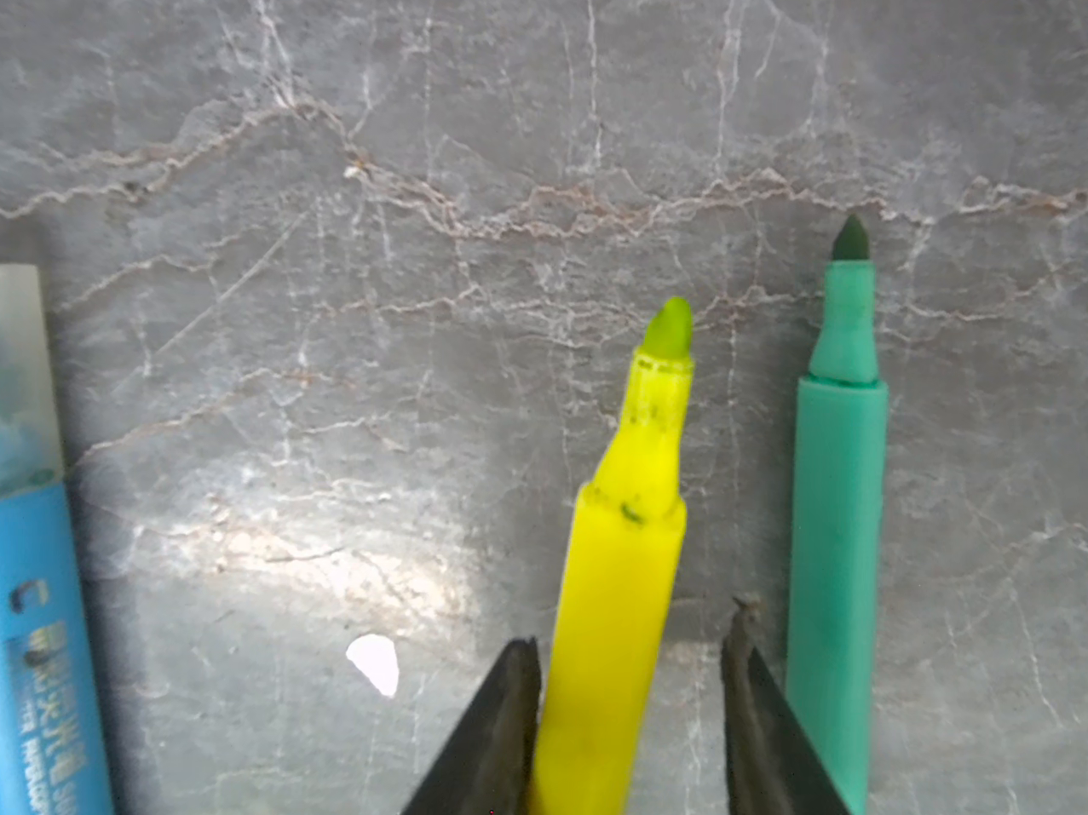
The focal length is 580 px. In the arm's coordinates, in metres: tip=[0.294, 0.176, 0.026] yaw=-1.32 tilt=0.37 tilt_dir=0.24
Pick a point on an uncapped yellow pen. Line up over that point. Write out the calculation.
Uncapped yellow pen: pixel (622, 562)
Spot straight below the gripper: (618, 675)
Error right in the picture ≈ 0.000 m
Error up in the picture ≈ 0.026 m
Picture right, in the arm's axes = (cos(yaw), sin(yaw)) = (cos(-1.32), sin(-1.32)) = (0.248, -0.969)
Picture up, in the arm's axes = (-sin(yaw), cos(yaw)) = (0.969, 0.248)
Move = error right × picture right + error up × picture up = 0.000 × (0.248, -0.969) + 0.026 × (0.969, 0.248) = (0.025, 0.006) m
Goal = tip + move = (0.294, 0.176) + (0.025, 0.006) = (0.319, 0.182) m
Length of the move = √(0.025² + 0.006²) = 0.026 m
Already lined up (within 0.02 m)? 0.026 ≥ 0.02, so no
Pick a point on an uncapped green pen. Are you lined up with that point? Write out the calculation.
Uncapped green pen: pixel (839, 491)
Spot straight below the gripper: (618, 675)
Error right in the picture ≈ 0.037 m
Error up in the picture ≈ 0.027 m
Picture right, in the arm's axes = (cos(yaw), sin(yaw)) = (cos(-1.32), sin(-1.32)) = (0.248, -0.969)
Picture up, in the arm's axes = (-sin(yaw), cos(yaw)) = (0.969, 0.248)
Move = error right × picture right + error up × picture up = 0.037 × (0.248, -0.969) + 0.027 × (0.969, 0.248) = (0.035, -0.029) m
Goal = tip + move = (0.294, 0.176) + (0.035, -0.029) = (0.329, 0.147) m
Length of the move = √(0.035² + (-0.029)²) = 0.045 m
Lined up (within 0.02 m)? 0.045 ≥ 0.02, so no
